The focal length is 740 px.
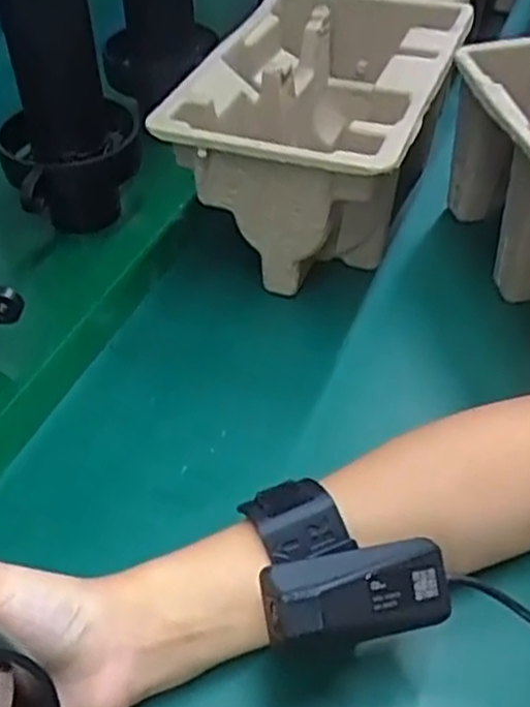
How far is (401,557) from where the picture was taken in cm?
27.5

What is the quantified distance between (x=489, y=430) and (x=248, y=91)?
0.877 ft

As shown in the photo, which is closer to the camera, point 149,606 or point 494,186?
point 149,606

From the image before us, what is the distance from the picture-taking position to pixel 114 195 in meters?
0.549

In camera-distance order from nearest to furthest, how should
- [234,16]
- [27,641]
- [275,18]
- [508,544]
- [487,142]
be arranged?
[27,641]
[508,544]
[487,142]
[275,18]
[234,16]

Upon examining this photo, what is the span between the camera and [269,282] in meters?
0.480

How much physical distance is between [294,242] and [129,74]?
0.248 m

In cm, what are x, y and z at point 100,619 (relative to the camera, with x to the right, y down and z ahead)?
(-6.2, 10.1, 26.8)

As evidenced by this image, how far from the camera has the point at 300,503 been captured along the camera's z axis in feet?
1.003

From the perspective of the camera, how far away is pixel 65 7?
444 millimetres

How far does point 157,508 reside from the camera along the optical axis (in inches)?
14.62

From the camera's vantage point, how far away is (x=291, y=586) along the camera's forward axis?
10.22 inches

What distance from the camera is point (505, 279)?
477 millimetres

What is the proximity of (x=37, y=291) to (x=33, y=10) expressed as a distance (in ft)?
0.737

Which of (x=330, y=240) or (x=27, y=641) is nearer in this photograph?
(x=27, y=641)

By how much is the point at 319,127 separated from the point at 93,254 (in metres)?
0.199

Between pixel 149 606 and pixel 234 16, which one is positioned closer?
pixel 149 606

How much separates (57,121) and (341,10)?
213mm

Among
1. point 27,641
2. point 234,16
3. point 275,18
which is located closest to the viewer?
point 27,641

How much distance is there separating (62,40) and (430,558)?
371 millimetres

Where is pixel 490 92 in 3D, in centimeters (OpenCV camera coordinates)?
(13.0, -14.9, 45.0)

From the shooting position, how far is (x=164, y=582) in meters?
0.288

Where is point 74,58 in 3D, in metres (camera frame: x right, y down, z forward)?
(-0.118, -0.181, 0.471)
